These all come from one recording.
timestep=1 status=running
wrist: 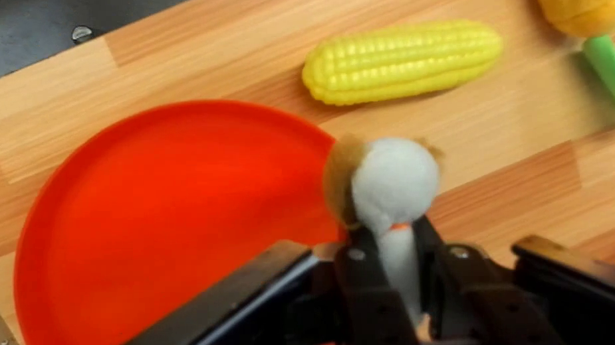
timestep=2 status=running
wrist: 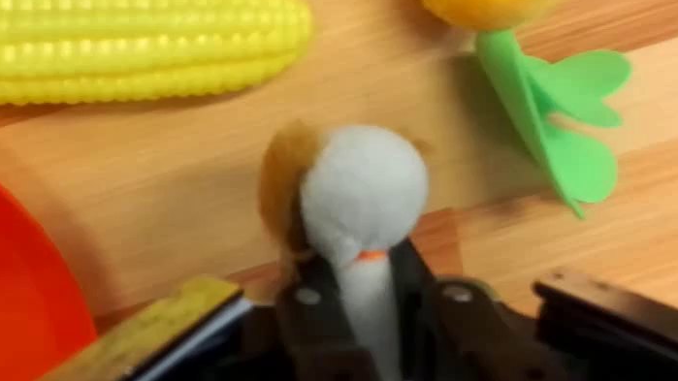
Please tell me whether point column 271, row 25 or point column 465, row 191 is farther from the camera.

point column 465, row 191

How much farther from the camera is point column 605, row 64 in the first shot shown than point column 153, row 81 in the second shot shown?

66 millimeters

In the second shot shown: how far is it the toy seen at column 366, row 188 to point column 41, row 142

96 millimeters

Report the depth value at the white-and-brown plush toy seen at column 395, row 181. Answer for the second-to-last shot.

148 millimeters

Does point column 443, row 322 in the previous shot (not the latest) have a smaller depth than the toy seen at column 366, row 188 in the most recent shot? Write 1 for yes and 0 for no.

1

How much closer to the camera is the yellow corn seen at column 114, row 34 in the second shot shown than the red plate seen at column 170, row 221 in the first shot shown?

82 millimeters

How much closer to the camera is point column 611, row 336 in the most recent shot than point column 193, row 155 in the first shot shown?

120 millimeters

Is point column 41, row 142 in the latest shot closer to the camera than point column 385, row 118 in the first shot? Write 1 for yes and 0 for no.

1

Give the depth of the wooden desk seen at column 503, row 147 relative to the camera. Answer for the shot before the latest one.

257 millimeters

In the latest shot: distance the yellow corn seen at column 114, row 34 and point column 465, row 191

114 millimeters

